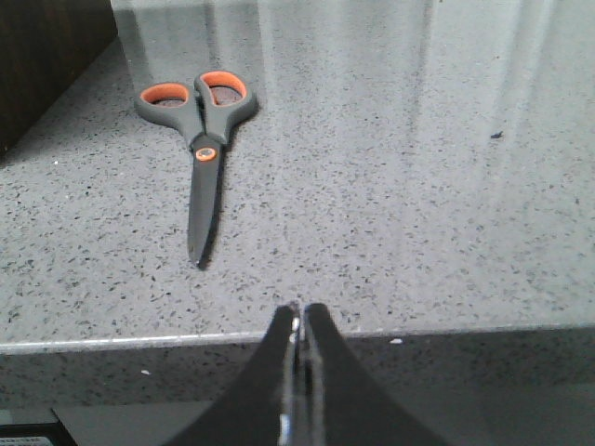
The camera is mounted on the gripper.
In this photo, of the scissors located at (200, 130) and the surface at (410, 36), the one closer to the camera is the scissors located at (200, 130).
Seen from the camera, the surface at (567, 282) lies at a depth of 0.179 m.
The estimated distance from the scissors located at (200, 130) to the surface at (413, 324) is 0.171 m.
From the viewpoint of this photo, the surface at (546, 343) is 0.163 m away.
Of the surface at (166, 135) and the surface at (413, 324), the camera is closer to the surface at (413, 324).
